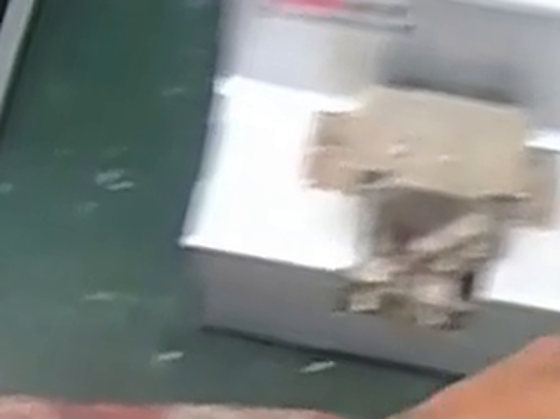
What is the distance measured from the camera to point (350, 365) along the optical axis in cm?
43.2

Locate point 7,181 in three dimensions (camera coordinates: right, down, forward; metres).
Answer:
(-0.098, -0.010, 0.459)

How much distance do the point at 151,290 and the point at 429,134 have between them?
13.5 centimetres

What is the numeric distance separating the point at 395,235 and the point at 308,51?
0.227ft

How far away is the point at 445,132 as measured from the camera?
0.35 meters

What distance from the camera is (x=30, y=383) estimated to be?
43.6cm

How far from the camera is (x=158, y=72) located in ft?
1.58

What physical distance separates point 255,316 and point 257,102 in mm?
85

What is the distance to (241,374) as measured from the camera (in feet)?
1.45

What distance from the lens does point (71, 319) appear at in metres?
0.44

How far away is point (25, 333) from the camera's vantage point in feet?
1.44

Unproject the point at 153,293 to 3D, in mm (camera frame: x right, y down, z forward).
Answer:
(-44, 29, 447)

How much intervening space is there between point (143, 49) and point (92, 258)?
0.278ft

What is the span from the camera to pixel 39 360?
43.8cm

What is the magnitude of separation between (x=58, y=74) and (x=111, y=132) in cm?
3.0

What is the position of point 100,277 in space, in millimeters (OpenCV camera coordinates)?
(-62, 24, 450)

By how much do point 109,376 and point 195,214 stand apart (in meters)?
0.10

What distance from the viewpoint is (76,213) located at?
45.9 centimetres
